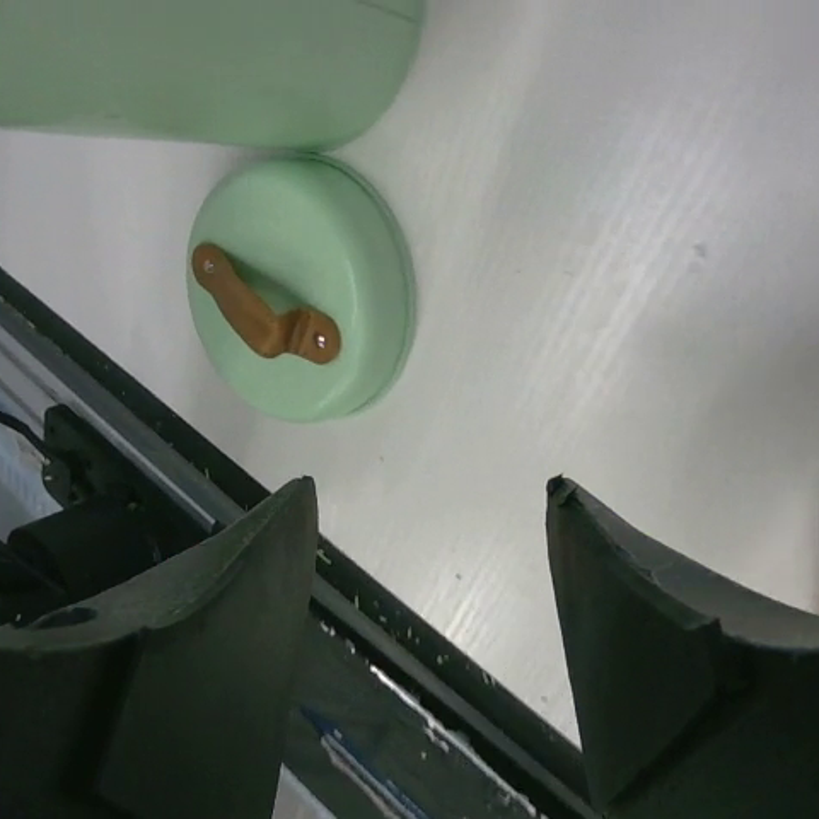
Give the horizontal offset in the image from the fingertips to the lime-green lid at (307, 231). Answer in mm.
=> left: 45 mm
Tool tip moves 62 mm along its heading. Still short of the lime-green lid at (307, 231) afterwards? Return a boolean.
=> true
